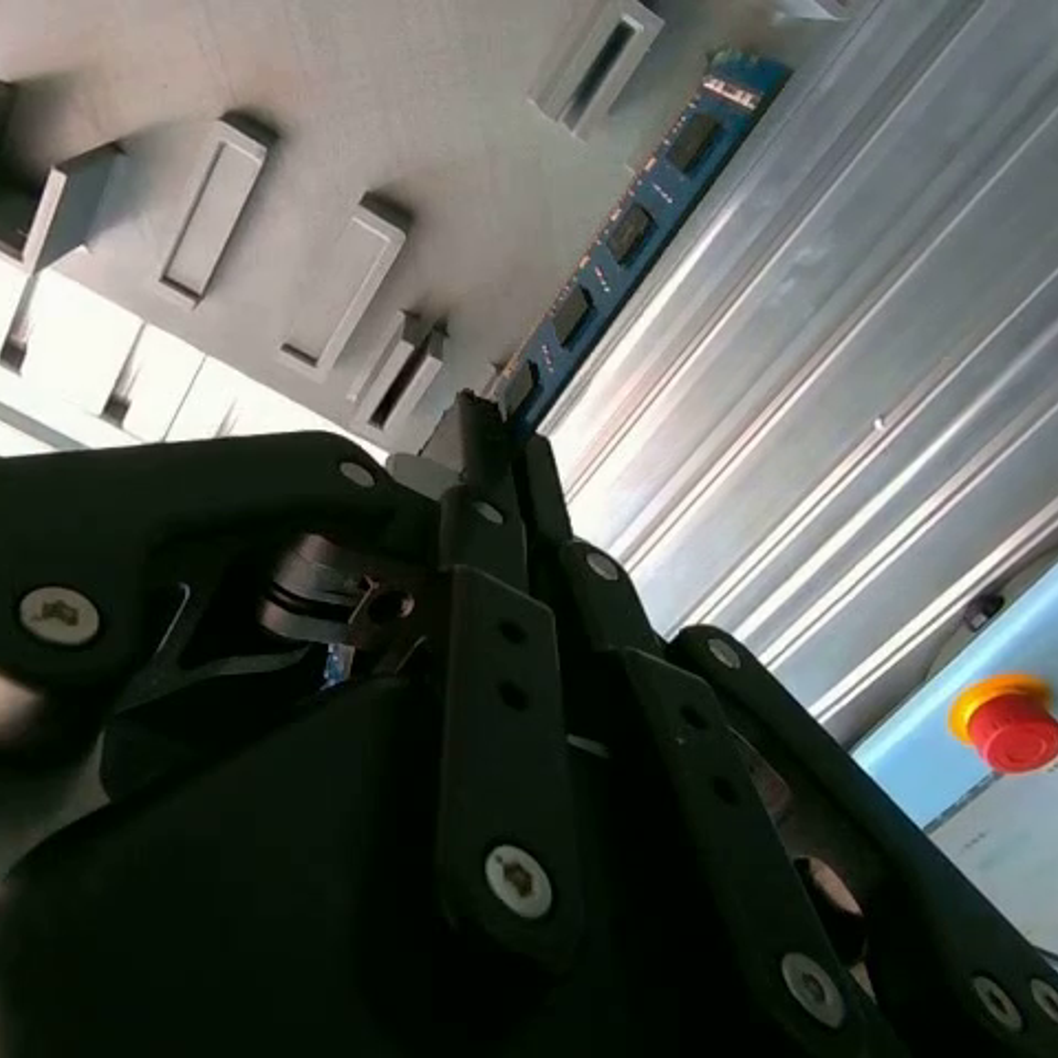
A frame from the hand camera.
Can you tell whether the red stop button is broader than 2 in?
=> No
please estimate depth for the red stop button
Give it in inches.
=> Estimated at 12.3 in.
